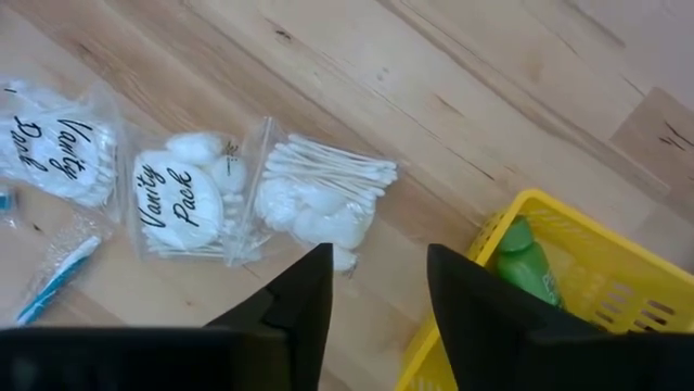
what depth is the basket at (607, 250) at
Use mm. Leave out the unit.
192
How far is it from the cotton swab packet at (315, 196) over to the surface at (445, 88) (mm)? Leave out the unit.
113
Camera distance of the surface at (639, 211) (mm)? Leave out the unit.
230
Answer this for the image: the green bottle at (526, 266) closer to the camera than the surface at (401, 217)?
yes
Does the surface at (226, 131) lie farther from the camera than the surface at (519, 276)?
yes
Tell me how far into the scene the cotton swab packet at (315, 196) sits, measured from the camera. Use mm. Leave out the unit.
216
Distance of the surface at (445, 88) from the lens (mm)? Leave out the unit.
235
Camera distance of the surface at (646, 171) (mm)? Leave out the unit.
228
